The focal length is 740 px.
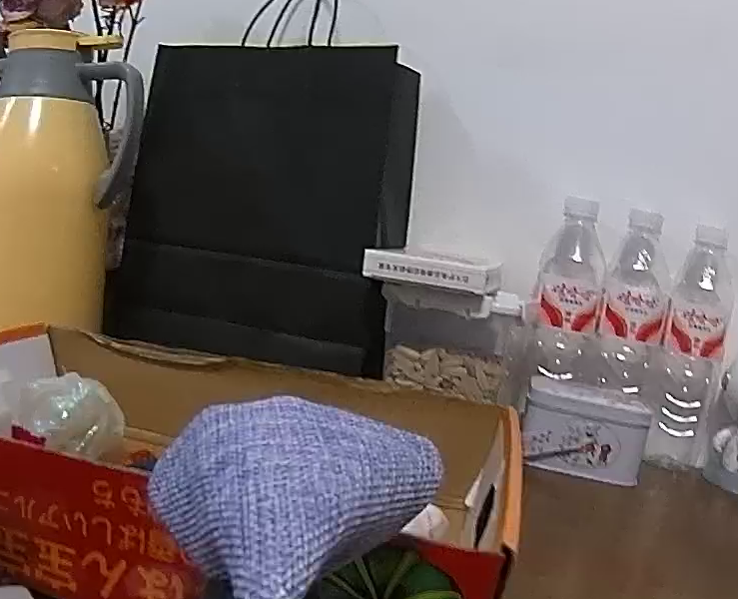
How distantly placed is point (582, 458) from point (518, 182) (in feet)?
0.902

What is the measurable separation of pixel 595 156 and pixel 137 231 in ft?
1.460

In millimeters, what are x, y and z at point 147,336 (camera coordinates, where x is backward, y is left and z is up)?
(-686, 210, -33)

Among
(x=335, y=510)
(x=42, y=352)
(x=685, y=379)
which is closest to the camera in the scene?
(x=335, y=510)

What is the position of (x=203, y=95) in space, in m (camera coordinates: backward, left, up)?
(-0.674, 0.150, 0.197)

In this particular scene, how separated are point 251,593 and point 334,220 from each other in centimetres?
53.9

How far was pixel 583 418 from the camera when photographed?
0.568 metres

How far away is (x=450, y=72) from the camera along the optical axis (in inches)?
28.16

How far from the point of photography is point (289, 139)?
25.46 inches

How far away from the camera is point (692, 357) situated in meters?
0.619

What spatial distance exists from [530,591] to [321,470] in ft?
0.837

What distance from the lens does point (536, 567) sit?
1.254ft

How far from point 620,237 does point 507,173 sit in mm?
123

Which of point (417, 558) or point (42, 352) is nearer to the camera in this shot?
point (417, 558)

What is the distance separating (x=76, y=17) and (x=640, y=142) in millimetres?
548

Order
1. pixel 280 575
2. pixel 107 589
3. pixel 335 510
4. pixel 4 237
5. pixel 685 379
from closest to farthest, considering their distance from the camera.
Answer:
pixel 280 575 → pixel 335 510 → pixel 107 589 → pixel 4 237 → pixel 685 379

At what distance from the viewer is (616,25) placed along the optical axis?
0.670m

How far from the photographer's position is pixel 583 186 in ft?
2.262

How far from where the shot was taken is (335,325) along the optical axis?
63.3 cm

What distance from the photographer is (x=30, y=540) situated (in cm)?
25.2

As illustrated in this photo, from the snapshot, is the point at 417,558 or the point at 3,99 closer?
the point at 417,558

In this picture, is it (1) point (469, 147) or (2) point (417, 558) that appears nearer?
(2) point (417, 558)

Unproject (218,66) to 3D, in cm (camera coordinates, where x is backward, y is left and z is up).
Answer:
(-66.9, 13.5, 22.3)
